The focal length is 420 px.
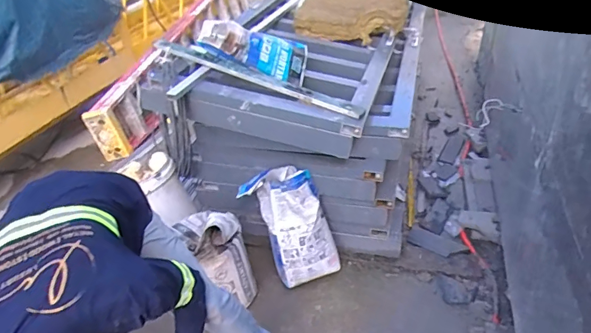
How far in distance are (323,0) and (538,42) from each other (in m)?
1.32

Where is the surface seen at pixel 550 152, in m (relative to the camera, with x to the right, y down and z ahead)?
(0.723, -0.040, 1.195)

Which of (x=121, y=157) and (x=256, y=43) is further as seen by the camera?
(x=121, y=157)

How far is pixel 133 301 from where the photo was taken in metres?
0.83

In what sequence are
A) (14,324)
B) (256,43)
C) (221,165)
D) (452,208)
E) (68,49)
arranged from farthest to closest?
(68,49), (452,208), (221,165), (256,43), (14,324)

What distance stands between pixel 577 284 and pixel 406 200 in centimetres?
110.5

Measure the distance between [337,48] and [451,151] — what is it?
34.65 inches

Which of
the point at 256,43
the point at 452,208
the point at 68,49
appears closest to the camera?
the point at 256,43

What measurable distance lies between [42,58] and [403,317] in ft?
6.81

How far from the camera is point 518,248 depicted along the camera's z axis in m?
1.55

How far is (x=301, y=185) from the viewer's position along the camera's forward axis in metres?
1.64

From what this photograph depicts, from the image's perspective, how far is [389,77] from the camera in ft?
6.57

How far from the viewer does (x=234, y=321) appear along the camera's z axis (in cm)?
127.3

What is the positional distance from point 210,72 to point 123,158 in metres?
1.11

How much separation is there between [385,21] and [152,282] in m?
1.71

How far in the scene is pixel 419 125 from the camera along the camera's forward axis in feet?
8.56

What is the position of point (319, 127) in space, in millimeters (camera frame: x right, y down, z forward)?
(87, -141, 1549)

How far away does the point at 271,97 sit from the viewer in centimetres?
155.5

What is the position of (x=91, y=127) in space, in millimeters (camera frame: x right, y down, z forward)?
(-1171, -221, 2417)

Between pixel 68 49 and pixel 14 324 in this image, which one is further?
pixel 68 49

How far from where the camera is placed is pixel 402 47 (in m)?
2.17

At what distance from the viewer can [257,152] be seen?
176.1cm

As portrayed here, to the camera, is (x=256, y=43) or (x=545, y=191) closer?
(x=545, y=191)
